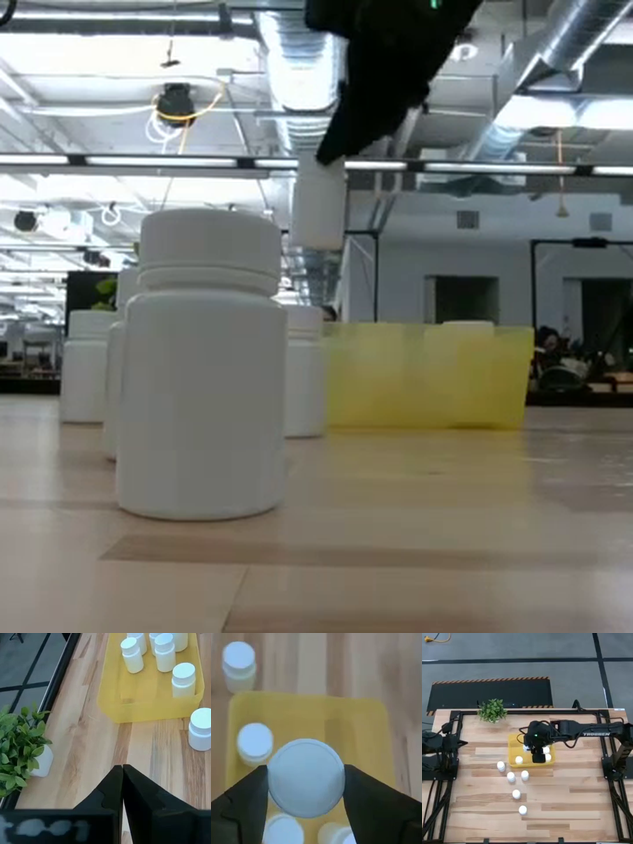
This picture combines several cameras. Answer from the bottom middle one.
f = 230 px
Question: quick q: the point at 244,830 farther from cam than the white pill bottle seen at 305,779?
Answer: No

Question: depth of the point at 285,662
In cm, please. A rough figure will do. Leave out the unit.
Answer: 34

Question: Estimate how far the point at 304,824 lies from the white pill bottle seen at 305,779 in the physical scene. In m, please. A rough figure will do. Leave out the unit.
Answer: 0.21

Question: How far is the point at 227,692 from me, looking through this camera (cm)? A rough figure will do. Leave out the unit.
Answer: 30

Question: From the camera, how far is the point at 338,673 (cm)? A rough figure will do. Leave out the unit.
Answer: 36

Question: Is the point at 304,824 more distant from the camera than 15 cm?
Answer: Yes

